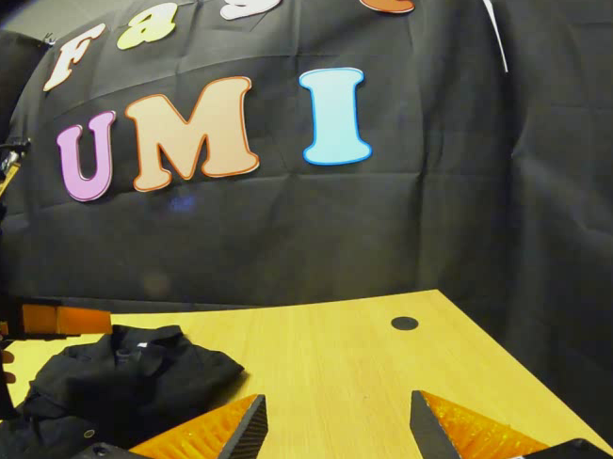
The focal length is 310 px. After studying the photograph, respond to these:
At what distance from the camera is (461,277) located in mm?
778

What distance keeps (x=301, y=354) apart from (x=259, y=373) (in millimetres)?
80

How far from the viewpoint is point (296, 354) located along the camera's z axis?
0.448 metres

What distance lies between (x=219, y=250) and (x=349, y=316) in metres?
0.422

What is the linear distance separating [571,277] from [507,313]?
0.963 ft

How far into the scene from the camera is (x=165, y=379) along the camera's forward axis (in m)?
0.372

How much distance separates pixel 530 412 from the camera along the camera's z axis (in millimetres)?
230

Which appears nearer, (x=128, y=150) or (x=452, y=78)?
(x=452, y=78)

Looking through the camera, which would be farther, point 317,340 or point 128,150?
point 128,150

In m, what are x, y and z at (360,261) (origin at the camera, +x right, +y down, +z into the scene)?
(0.137, 0.091, 0.779)

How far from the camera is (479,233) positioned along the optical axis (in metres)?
0.759

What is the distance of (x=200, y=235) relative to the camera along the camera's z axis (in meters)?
0.812

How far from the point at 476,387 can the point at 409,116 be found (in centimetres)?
69.6

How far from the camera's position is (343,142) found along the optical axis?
0.748 m

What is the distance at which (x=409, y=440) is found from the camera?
0.776ft

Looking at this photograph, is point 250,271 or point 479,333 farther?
point 250,271

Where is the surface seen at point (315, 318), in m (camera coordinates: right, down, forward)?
(0.018, 0.193, 0.576)

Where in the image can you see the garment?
(114, 385)
